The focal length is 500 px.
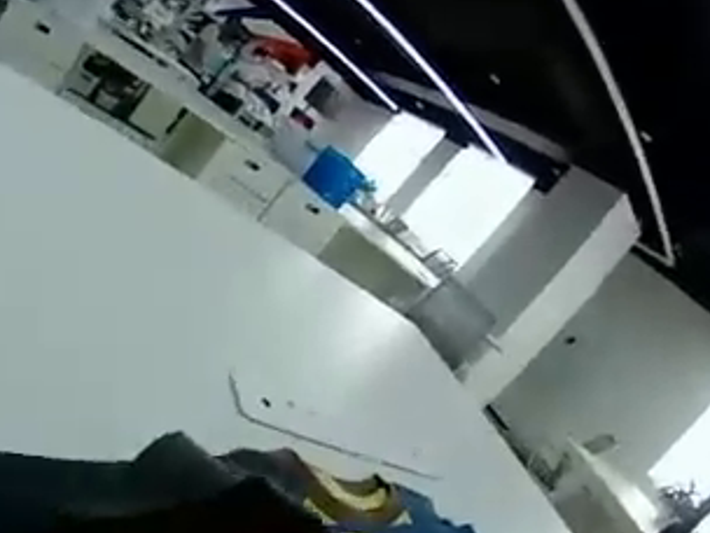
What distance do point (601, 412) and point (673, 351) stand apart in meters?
1.02

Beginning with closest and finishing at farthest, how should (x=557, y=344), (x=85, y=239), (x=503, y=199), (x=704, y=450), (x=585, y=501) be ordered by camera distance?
(x=85, y=239) < (x=585, y=501) < (x=704, y=450) < (x=557, y=344) < (x=503, y=199)

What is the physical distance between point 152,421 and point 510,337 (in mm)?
4517

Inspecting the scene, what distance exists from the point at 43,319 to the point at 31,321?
0.01 m

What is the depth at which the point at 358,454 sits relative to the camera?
1.500 feet

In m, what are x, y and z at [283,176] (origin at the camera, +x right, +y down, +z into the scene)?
(-0.341, -0.443, 2.366)

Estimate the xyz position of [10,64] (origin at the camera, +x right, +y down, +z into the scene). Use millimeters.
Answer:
(-1352, -876, 1511)

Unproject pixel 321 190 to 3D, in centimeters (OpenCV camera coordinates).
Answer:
(-18.6, -42.8, 274.4)

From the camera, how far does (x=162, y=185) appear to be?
72.0cm

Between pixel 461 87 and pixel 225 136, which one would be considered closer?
pixel 225 136

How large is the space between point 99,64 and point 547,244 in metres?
4.58

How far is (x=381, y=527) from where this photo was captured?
35.5 cm

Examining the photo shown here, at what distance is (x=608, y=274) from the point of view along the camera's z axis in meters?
5.17

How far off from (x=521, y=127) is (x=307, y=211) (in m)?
3.84

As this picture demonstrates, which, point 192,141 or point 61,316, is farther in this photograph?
point 192,141

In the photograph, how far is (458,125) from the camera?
21.817 ft

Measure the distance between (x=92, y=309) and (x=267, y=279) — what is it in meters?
0.39

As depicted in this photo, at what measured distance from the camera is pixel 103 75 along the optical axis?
12.942 ft

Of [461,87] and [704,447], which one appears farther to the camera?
[461,87]

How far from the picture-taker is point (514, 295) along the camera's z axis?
4.53 metres

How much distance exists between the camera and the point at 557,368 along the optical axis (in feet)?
16.48

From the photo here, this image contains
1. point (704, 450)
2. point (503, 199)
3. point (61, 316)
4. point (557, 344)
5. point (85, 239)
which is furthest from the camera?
point (503, 199)

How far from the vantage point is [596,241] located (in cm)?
438.1
